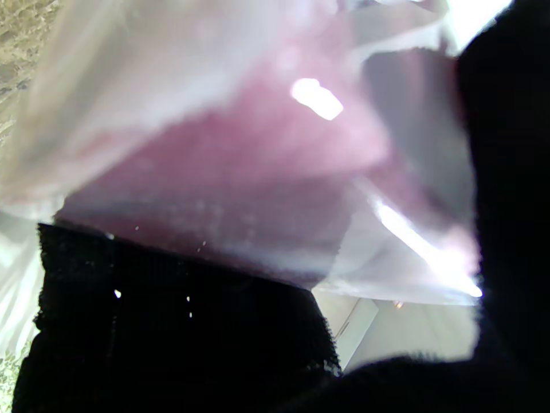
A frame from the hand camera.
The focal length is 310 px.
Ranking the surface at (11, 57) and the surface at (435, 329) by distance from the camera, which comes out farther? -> The surface at (435, 329) is the farther one.
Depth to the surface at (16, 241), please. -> That's 16.9 inches.
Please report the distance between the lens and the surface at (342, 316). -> Maybe 27.8 inches.
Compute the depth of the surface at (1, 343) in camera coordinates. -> Estimated at 15.8 inches.
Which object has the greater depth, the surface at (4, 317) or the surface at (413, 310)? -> I think the surface at (413, 310).
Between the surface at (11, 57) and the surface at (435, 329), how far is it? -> I get 38.6 inches.
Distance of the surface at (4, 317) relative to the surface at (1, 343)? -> Looks like 1.5 inches.
